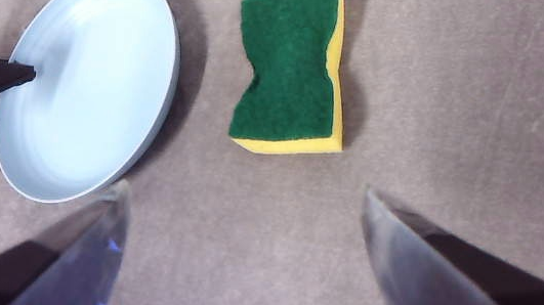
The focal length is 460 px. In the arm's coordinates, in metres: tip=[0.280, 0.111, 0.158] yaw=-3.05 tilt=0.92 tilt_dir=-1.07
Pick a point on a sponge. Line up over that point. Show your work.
Sponge: at (287, 114)
Where the gripper would land: (368, 260)
Gap right in the image ≈ -0.029 m
Gap up in the image ≈ 0.077 m
Image right, in the arm's axes = (cos(yaw), sin(yaw)) = (cos(-3.05), sin(-3.05)) = (-0.996, -0.091)
Image up, in the arm's axes = (-sin(yaw), cos(yaw)) = (0.091, -0.996)
Move = gap right × image right + gap up × image up = -0.029 × (-0.996, -0.091) + 0.077 × (0.091, -0.996) = (0.036, -0.074) m
Target = tip + move = (0.280, 0.111) + (0.036, -0.074) = (0.316, 0.037) m
Distance to move = √(0.036² + (-0.074)²) = 0.082 m
Lined up before moving (within 0.02 m)? 0.082 ≥ 0.02, so no
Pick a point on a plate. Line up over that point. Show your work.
Plate: at (71, 129)
Where the gripper would land: (368, 260)
Gap right in the image ≈ -0.241 m
Gap up in the image ≈ 0.120 m
Image right, in the arm's axes = (cos(yaw), sin(yaw)) = (cos(-3.05), sin(-3.05)) = (-0.996, -0.091)
Image up, in the arm's axes = (-sin(yaw), cos(yaw)) = (0.091, -0.996)
Move = gap right × image right + gap up × image up = -0.241 × (-0.996, -0.091) + 0.120 × (0.091, -0.996) = (0.251, -0.098) m
Target = tip + move = (0.280, 0.111) + (0.251, -0.098) = (0.531, 0.013) m
Distance to move = √(0.251² + (-0.098)²) = 0.269 m
Lined up before moving (within 0.02 m)? 0.269 ≥ 0.02, so no
